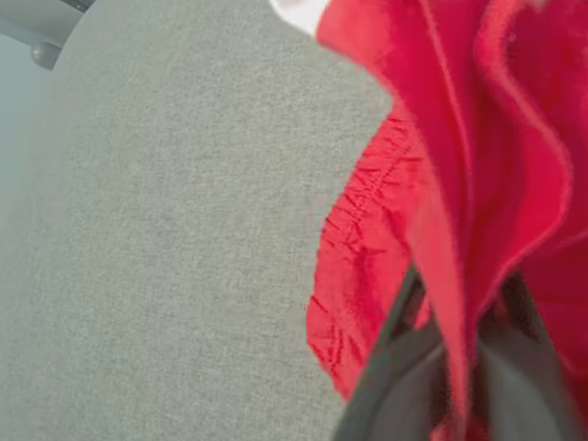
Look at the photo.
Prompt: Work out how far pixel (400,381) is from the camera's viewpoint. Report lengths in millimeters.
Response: About 72mm from the camera.

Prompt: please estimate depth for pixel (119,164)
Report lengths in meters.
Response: 0.438m from the camera.

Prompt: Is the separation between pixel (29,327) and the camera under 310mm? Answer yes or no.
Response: no

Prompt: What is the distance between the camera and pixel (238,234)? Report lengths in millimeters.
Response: 314mm or so.

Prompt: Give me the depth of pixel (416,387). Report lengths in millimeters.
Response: Maybe 72mm.

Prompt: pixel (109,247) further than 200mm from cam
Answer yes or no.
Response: yes

